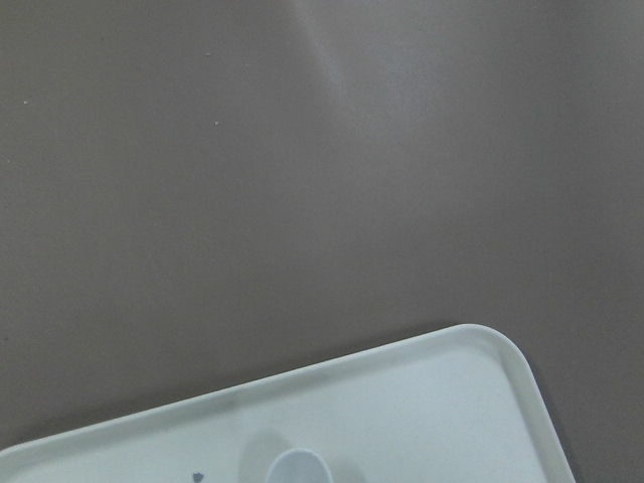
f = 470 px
- Estimate the distance between the camera and the spot at pixel (506, 252). Reply in plain English.
- Its depth is about 0.305 m.
- Please tell me whether the spot at pixel (411, 388) or the spot at pixel (377, 113) is farther from the camera. Reply in plain English.
- The spot at pixel (377, 113) is further.
- What is the distance between the camera and the spot at pixel (32, 420)? Reply in plain English.
- I'd estimate 0.242 m.
- nearer the camera? the spot at pixel (58, 425) or the spot at pixel (458, 253)
Reply in plain English.
- Looks like the spot at pixel (58, 425).
- Between the spot at pixel (506, 252) and the spot at pixel (205, 324), what's the distance? Reply in plain English.
- Somewhere around 0.195 m.
- From the camera, how far is the spot at pixel (205, 324)? Reply in plain English.
- I'd say 0.268 m.
